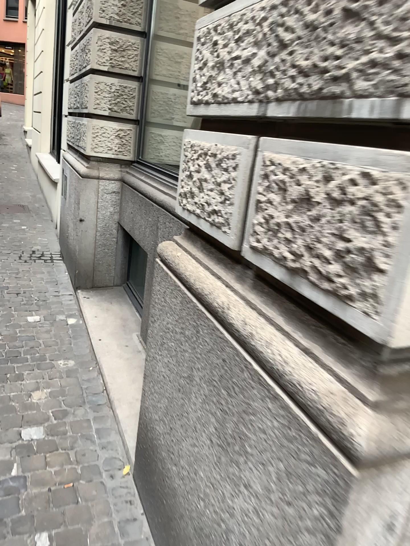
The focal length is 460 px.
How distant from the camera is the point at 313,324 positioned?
0.88 metres

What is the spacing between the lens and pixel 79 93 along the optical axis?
156 inches

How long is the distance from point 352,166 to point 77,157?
345 cm

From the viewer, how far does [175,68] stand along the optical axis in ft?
11.9

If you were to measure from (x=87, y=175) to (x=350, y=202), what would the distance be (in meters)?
3.16

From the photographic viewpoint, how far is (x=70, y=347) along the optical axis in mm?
2896

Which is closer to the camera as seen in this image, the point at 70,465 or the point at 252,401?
the point at 252,401

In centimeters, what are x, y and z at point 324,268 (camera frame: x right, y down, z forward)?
(21, 0, 79)

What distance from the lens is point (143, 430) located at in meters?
1.76

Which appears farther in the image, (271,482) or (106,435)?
(106,435)

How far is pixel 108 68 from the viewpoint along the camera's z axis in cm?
343

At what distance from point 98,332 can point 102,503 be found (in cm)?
149

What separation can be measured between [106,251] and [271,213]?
9.86 feet

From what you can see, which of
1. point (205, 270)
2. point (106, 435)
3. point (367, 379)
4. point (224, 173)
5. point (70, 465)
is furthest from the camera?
point (106, 435)

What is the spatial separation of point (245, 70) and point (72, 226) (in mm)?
2899

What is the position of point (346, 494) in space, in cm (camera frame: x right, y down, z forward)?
(22, 35, 69)

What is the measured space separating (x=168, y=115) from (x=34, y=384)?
2.33 m

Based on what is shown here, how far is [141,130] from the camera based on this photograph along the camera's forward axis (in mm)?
3627

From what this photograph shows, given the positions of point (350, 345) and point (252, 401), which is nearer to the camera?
point (350, 345)

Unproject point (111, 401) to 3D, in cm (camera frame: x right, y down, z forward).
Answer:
(-49, 70, 238)

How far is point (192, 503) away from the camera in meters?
1.24

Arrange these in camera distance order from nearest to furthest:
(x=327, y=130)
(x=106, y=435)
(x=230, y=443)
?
(x=327, y=130) → (x=230, y=443) → (x=106, y=435)

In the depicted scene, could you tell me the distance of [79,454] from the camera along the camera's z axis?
1963mm
